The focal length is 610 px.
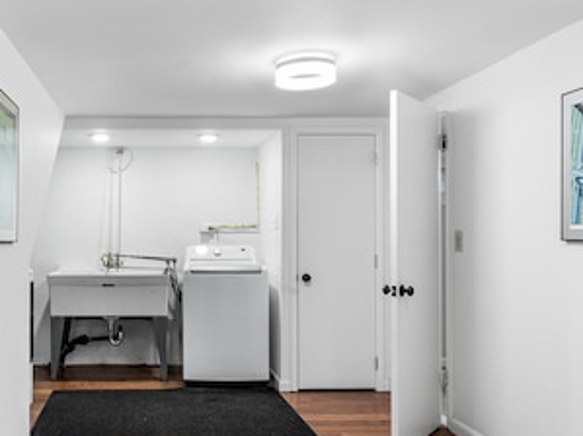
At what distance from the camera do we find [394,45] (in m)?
3.06

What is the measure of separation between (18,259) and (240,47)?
1471mm

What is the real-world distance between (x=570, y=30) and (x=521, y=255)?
103 centimetres

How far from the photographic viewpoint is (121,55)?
9.59 ft

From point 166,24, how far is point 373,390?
3.30 meters

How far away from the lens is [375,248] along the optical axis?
15.9 ft

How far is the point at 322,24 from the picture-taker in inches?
105

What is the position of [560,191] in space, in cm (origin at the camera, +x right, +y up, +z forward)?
(112, 11, 296)

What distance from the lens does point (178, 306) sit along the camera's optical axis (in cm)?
511

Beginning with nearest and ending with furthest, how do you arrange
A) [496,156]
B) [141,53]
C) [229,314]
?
[141,53] < [496,156] < [229,314]

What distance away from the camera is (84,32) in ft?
8.35

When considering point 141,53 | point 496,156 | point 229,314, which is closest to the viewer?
point 141,53

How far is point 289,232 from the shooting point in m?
4.67

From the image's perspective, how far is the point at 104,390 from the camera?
4.35 metres

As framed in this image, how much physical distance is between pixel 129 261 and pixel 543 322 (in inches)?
131

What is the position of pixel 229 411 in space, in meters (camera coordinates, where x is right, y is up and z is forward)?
(-0.42, -1.28, 3.98)

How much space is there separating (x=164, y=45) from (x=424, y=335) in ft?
6.94

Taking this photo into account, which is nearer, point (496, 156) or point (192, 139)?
point (496, 156)

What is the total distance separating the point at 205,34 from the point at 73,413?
2.55 m

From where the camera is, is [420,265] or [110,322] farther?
[110,322]

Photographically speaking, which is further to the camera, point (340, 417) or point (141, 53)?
point (340, 417)

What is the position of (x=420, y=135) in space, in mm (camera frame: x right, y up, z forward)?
(674, 455, 3631)

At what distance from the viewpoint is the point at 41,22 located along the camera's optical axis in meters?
2.39
